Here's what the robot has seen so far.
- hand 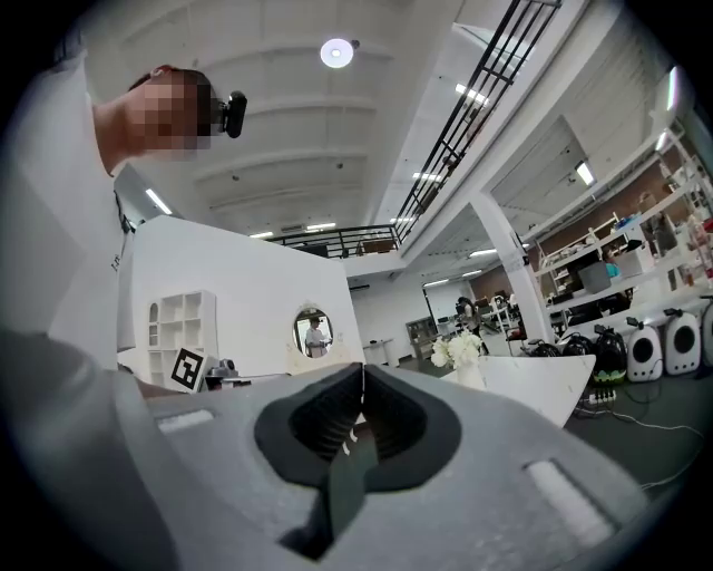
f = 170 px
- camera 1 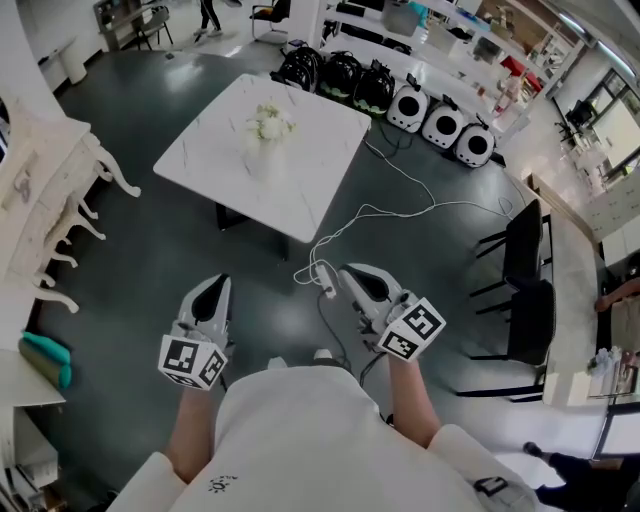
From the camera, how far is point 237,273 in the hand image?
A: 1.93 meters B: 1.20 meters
A
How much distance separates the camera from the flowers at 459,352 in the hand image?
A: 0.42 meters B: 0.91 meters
A
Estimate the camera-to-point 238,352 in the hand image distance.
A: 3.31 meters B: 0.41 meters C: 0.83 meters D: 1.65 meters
D
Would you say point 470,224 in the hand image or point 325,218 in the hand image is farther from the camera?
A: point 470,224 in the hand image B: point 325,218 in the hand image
B
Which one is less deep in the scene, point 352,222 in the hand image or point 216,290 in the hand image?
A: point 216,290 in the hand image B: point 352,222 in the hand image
A
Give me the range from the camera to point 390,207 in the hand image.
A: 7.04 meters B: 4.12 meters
A
